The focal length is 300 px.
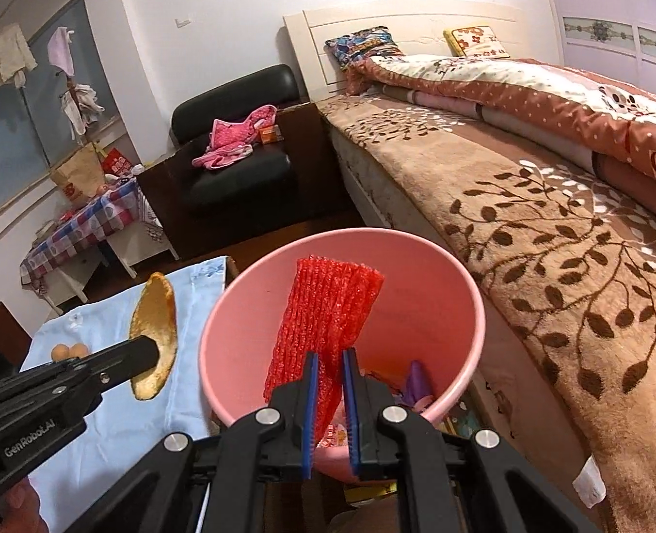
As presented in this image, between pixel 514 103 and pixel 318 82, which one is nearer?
pixel 514 103

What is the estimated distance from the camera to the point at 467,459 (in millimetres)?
61

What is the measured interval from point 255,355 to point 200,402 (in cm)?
7.5

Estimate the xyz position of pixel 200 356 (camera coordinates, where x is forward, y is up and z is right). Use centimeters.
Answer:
(20.8, -6.8, -9.8)

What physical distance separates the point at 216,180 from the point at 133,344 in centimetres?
128.5

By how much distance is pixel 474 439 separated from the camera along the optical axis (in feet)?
0.204

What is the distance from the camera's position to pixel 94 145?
145.8 centimetres

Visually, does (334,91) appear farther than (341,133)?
Yes

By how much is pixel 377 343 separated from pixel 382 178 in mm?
398

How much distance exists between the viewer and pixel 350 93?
134.9 cm

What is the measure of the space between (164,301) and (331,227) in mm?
1196

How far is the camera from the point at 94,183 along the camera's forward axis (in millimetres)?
1444

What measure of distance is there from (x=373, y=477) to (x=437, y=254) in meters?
0.208

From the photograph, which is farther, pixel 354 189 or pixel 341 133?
pixel 354 189

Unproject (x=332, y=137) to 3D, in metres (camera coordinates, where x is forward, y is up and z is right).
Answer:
(1.193, 0.550, 0.019)

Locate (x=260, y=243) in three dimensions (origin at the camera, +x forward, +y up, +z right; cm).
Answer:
(138.2, 10.8, -31.6)

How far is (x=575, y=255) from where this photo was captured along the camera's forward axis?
20.8 centimetres

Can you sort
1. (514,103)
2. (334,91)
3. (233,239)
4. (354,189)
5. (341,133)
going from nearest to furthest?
(514,103)
(341,133)
(354,189)
(233,239)
(334,91)

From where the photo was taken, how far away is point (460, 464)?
0.061 metres

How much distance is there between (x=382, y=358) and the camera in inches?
14.51

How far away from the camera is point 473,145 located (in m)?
0.444

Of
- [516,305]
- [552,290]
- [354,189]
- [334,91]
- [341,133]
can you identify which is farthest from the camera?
[334,91]

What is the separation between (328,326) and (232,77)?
1970 mm
